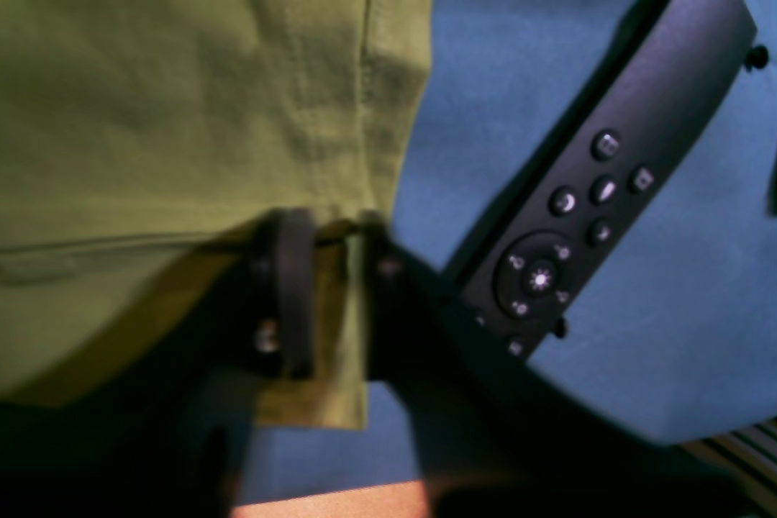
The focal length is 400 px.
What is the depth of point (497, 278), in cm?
12.7
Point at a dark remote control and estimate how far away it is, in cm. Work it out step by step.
Pixel: (544, 236)
Endpoints: (557, 125), (653, 196)
Size in the image = √((653 − 557)² + (196 − 125)²) = 119 px
True size ≈ 3.9 cm
Distance from the camera = focal length × true size / size in the image = 400 × 3.9 / 119 = 13.1 cm
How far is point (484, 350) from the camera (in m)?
0.07
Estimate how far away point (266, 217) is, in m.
0.10
